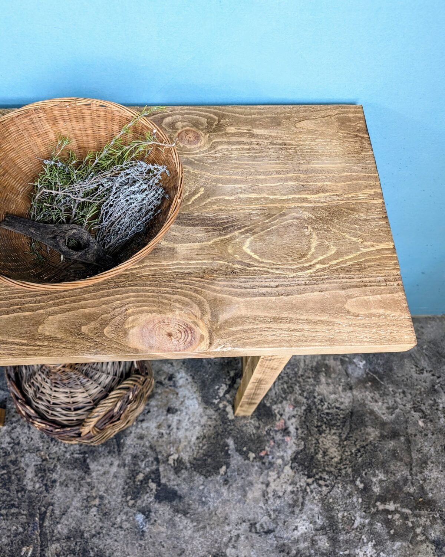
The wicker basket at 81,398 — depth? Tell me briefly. The wicker basket at 81,398 sits 108.8 cm from the camera.
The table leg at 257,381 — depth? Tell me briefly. The table leg at 257,381 sits 105.5 cm from the camera.
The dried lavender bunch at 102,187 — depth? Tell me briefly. The dried lavender bunch at 102,187 sits 84.0 cm from the camera.
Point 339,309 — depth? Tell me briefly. Point 339,309 sits 82.2 cm from the camera.
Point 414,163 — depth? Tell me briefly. Point 414,163 sits 104.3 cm from the camera.
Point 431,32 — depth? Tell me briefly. Point 431,32 sits 86.3 cm from the camera.
